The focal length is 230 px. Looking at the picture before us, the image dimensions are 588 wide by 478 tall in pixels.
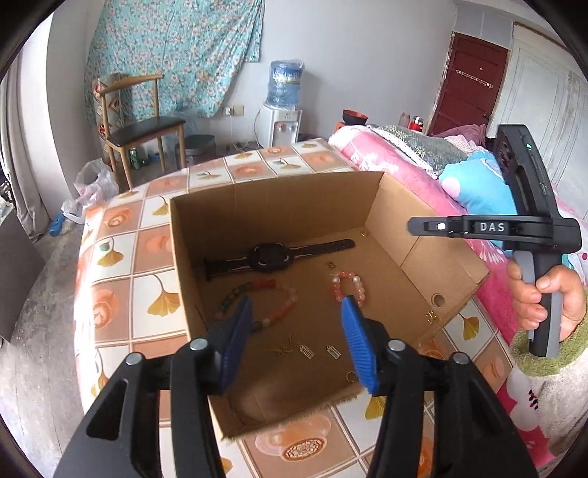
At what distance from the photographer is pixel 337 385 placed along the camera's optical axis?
17.4cm

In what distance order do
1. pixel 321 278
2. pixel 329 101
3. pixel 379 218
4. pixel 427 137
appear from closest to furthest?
pixel 321 278, pixel 379 218, pixel 427 137, pixel 329 101

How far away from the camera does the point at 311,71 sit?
4.157 feet

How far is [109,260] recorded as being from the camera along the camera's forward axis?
0.744 feet

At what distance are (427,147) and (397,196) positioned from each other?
0.454 meters

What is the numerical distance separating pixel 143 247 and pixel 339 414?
0.976 ft

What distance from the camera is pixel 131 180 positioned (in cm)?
78.4

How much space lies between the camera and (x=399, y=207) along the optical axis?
0.864 ft

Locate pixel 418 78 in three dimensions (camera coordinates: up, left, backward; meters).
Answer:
(1.676, -1.234, -1.520)

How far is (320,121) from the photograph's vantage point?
1.595 m

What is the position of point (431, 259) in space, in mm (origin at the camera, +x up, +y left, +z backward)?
(-14, -165, -236)

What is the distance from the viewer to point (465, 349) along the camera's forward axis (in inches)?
7.97

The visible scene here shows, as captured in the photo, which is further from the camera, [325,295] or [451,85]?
[451,85]

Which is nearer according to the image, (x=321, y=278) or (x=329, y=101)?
(x=321, y=278)

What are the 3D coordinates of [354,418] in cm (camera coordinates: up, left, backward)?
(-15.1, -5.4, -15.3)

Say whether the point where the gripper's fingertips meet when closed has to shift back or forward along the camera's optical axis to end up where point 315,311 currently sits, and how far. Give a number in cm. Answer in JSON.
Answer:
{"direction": "forward", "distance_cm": 9.9}

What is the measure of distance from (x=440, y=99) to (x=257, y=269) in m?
2.802

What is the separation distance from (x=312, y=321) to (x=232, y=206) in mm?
141

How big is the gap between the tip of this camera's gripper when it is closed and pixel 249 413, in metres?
0.111

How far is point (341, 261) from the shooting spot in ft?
0.930

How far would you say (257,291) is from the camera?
0.778 feet

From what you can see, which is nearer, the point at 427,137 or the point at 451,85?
the point at 427,137

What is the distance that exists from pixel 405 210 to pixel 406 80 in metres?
2.196

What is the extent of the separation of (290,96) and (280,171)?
44.48 inches

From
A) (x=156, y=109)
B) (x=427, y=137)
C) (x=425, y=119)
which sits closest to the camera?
(x=427, y=137)

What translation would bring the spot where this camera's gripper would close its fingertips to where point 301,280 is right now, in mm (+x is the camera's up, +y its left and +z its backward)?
(-3, -9, -125)

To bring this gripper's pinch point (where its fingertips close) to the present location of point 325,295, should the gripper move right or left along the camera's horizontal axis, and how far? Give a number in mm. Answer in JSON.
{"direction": "right", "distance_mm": 35}
